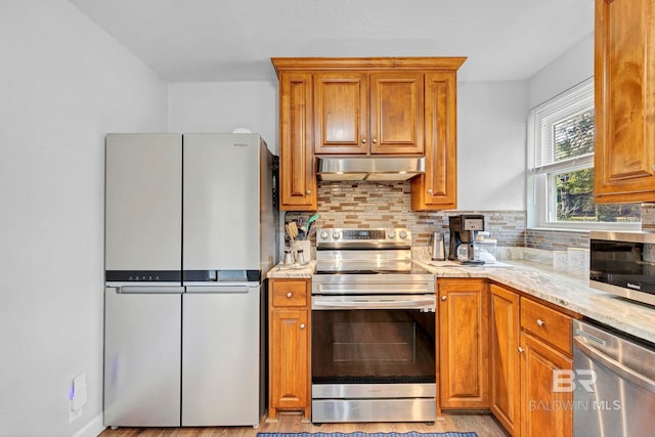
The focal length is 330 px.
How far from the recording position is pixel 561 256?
2.21m

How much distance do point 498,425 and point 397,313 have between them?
3.04ft

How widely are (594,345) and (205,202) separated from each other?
6.58 feet

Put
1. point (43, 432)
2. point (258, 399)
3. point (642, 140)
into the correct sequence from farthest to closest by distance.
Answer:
point (258, 399)
point (43, 432)
point (642, 140)

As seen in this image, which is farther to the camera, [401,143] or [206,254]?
[401,143]

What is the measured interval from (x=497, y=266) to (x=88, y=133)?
8.93 ft

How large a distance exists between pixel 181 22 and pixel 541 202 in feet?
9.52

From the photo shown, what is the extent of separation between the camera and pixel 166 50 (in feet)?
7.58

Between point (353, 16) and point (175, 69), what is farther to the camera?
point (175, 69)

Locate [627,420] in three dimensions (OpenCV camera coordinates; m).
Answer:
(1.03, 0.69, 1.15)

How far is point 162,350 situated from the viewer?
2.02 metres

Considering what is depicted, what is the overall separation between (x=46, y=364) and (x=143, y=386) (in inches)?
22.1

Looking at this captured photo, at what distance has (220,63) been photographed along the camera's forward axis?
251cm

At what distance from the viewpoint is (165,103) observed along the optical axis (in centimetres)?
280

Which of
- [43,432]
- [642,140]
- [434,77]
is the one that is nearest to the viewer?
[642,140]

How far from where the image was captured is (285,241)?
9.12 feet

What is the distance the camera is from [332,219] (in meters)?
2.81

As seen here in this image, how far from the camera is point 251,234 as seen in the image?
2039 mm

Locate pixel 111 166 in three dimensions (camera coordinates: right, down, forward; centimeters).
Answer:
(-131, -32, 202)

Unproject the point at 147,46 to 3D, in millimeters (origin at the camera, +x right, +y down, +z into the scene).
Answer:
(-1208, -1156, 2250)

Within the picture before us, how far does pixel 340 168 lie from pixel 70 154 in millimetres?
1535

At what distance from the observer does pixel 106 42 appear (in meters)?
2.07

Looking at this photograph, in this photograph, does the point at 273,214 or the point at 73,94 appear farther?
the point at 273,214
